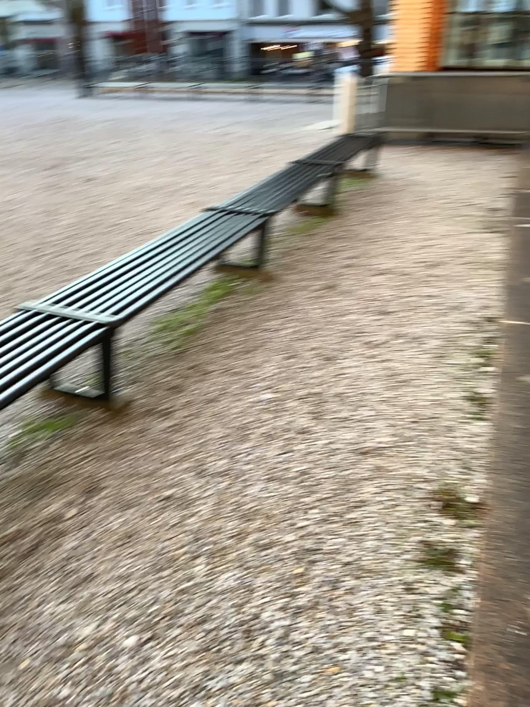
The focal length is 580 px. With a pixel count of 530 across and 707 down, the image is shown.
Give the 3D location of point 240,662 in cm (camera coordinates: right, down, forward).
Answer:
(-7, 90, 167)

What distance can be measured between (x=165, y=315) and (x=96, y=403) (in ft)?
3.60

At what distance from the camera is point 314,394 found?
293cm

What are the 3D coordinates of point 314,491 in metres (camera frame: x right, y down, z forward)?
(0.20, 0.57, 2.31)

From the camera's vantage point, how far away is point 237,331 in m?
3.60

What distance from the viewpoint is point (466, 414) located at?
2.78 metres

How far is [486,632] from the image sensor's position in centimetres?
175

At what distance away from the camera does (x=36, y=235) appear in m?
4.97

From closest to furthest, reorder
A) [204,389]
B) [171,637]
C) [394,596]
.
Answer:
[171,637] → [394,596] → [204,389]

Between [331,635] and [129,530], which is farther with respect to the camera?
[129,530]

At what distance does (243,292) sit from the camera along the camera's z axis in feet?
13.6

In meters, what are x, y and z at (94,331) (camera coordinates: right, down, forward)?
(-0.75, -0.06, 2.58)

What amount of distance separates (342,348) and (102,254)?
2337 mm

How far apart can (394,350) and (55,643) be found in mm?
2289

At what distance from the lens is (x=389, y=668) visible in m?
1.66

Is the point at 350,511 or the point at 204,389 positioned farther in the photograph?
the point at 204,389

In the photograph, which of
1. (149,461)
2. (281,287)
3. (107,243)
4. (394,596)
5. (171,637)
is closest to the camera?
(171,637)

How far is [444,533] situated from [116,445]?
141cm

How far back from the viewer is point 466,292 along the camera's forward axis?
4105 millimetres

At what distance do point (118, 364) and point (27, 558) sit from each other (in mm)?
1333

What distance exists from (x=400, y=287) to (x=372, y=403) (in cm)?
157

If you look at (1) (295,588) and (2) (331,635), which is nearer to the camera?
(2) (331,635)

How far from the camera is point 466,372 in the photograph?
313 cm
